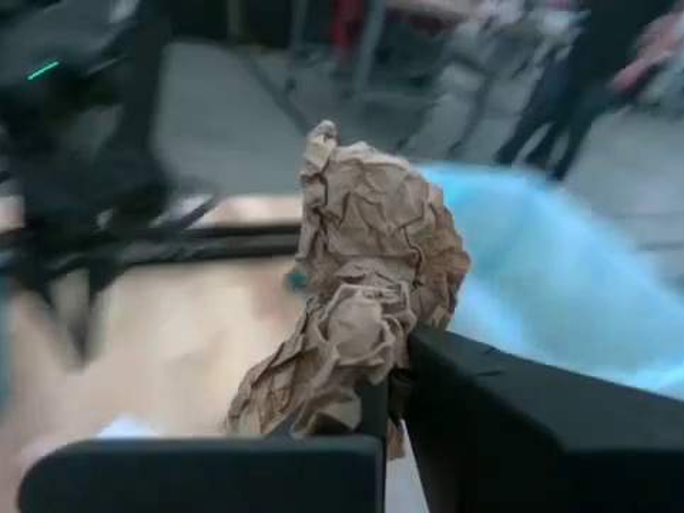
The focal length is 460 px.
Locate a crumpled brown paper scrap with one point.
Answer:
(362, 292)

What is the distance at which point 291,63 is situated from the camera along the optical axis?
431.1cm

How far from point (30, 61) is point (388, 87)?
10.610 feet

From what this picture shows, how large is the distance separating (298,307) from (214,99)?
315.1 centimetres

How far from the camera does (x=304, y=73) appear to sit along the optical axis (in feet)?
14.446

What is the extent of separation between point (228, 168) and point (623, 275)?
2444 mm

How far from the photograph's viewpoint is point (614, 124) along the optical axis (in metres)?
5.155

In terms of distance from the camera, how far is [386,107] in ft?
13.506

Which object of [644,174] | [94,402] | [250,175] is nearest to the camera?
[94,402]

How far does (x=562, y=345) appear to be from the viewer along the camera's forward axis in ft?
1.290

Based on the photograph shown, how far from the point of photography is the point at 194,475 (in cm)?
3.6

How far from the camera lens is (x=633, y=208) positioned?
358.4 centimetres

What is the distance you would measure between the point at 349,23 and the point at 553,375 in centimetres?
434.6

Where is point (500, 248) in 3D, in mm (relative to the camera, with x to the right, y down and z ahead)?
(148, -7, 430)

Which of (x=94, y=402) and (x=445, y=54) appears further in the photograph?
(x=445, y=54)

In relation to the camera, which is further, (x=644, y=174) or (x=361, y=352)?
(x=644, y=174)

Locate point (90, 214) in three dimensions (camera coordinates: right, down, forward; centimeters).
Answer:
(-17.2, -2.9, 31.5)

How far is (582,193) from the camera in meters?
3.571
